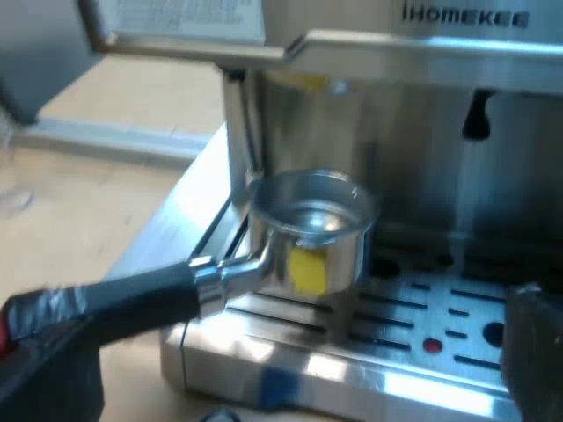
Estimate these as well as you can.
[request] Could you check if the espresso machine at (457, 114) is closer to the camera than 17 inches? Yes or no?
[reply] yes
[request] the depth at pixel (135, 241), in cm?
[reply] 40.1 centimeters
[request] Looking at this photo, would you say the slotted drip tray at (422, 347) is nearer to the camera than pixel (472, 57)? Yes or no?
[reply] no
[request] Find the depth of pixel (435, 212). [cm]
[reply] 36.6 centimeters
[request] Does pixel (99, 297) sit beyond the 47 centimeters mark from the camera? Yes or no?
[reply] no
